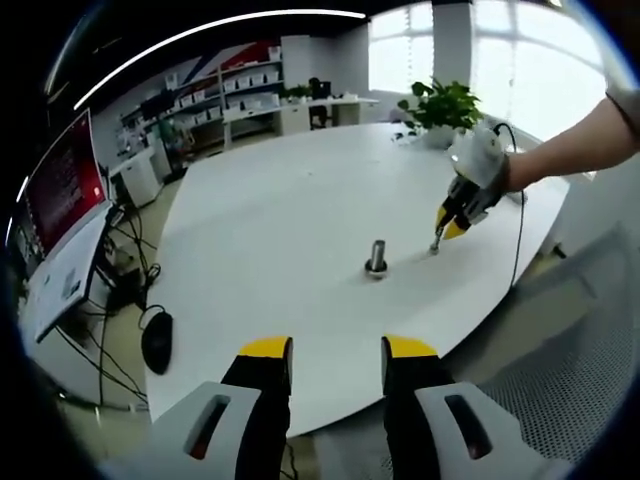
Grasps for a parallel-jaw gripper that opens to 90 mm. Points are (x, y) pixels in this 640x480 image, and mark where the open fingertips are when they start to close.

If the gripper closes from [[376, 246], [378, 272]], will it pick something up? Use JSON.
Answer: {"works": true}

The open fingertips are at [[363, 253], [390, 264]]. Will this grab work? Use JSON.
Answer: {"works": true}

